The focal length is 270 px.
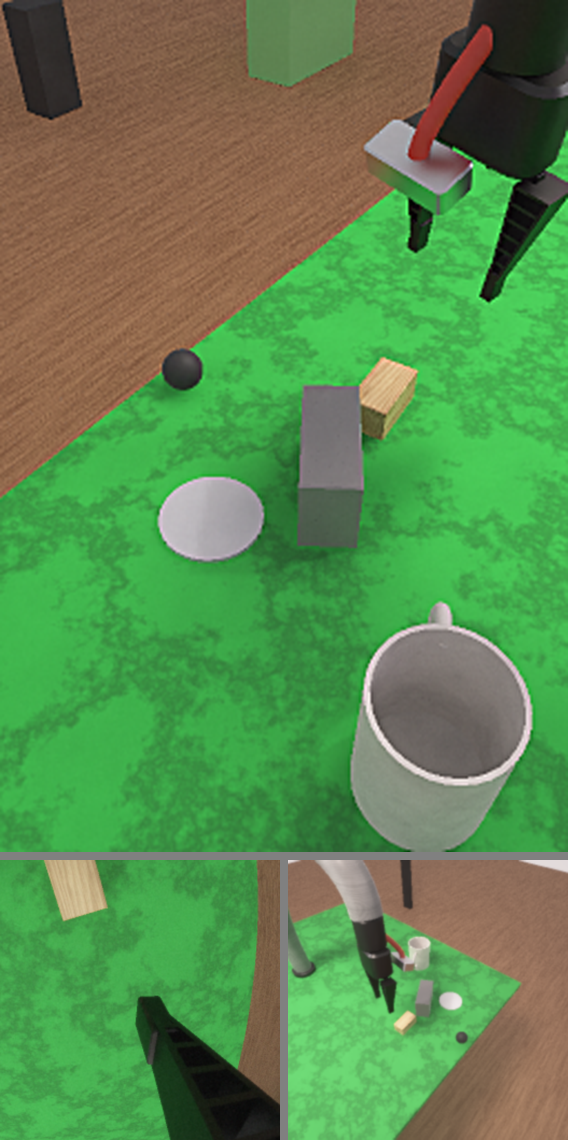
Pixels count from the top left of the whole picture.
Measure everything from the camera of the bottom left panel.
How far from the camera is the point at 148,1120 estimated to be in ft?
1.457

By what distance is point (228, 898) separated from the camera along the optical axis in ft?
0.898

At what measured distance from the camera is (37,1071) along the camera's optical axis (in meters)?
0.315

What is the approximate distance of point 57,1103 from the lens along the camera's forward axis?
358 millimetres

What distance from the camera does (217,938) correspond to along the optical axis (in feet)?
0.967

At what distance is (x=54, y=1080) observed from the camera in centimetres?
33.1

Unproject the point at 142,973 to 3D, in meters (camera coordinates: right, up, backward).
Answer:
(0.003, 0.028, -0.286)

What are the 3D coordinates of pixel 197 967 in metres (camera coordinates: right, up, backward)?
(0.066, 0.036, -0.305)

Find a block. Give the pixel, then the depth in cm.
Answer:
(72, 871), 18.0 cm

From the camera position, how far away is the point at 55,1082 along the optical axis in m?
0.333

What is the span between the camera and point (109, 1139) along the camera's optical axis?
1.471 feet
